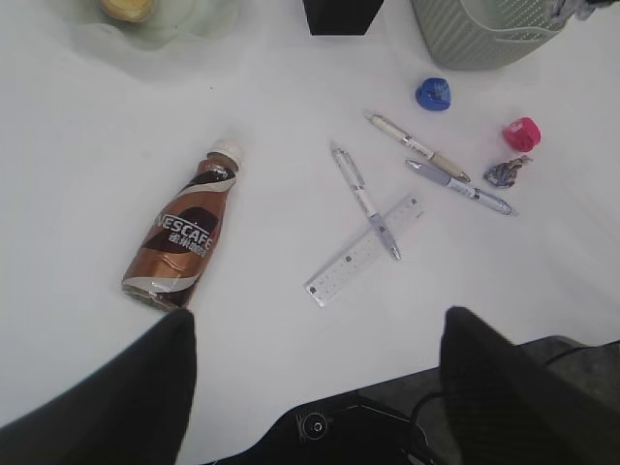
Do you think the surface at (321, 277) or the surface at (542, 258) is closer to the camera?
a. the surface at (321, 277) b. the surface at (542, 258)
-> a
Answer this for the image: the surface at (150, 373) closer to the camera than the surface at (446, 369)?
a. No b. Yes
-> b
Determine whether the surface at (72, 269) is positioned at a distance of less than 500 mm from the camera.
a. Yes b. No
-> a
Which object, the surface at (5, 180) or the surface at (412, 244), has more distance to the camera?
a. the surface at (412, 244) b. the surface at (5, 180)
-> a
